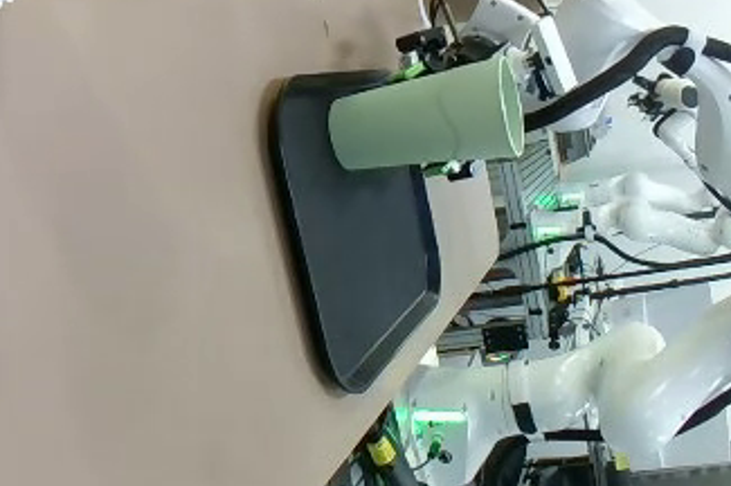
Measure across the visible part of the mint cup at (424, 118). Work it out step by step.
True size ≈ 7.3 cm
Opposite edges: (418, 77), (432, 162)
Size in the image = √((432 - 418)² + (162 - 77)²) = 86 px
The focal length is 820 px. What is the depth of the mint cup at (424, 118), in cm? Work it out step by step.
Depth = focal length × true size / size in the image = 820 × 7.3 / 86 = 69.6 cm
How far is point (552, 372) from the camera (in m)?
1.160
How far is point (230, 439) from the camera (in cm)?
49.3
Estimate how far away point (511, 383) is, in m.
1.171
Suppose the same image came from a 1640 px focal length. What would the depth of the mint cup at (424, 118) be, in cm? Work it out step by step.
Depth = focal length × true size / size in the image = 1640 × 7.3 / 86 = 139.2 cm
